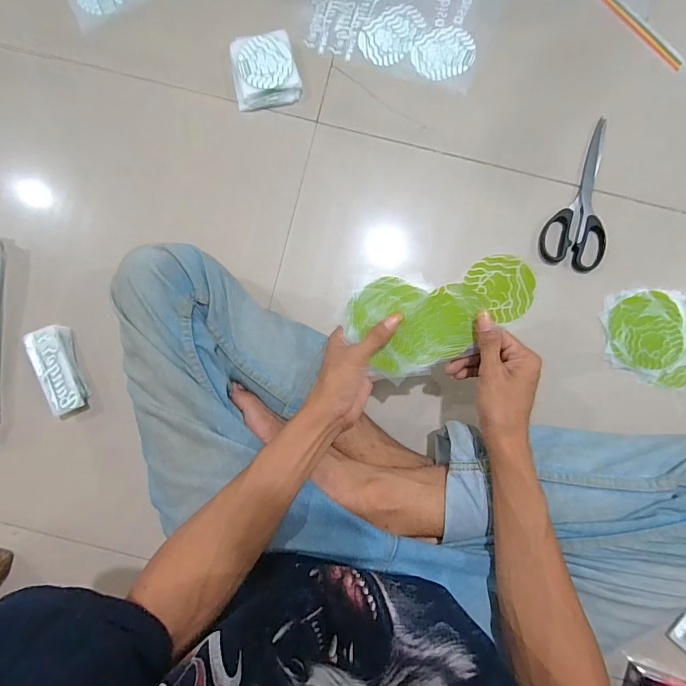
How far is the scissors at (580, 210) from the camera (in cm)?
51.5
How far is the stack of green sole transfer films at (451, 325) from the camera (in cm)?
41.8
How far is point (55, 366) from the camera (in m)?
0.48
